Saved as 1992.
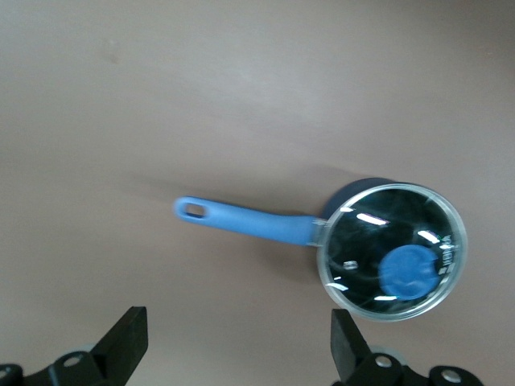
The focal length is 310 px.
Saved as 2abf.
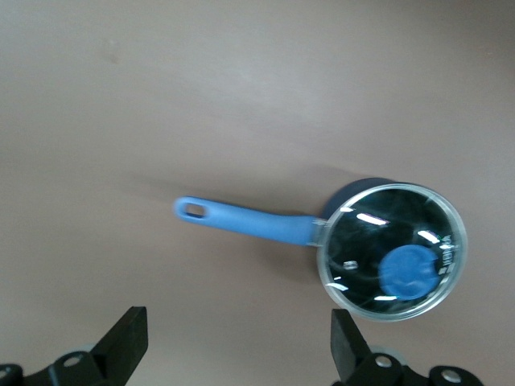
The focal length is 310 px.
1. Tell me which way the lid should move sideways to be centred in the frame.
left
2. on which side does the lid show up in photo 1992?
right
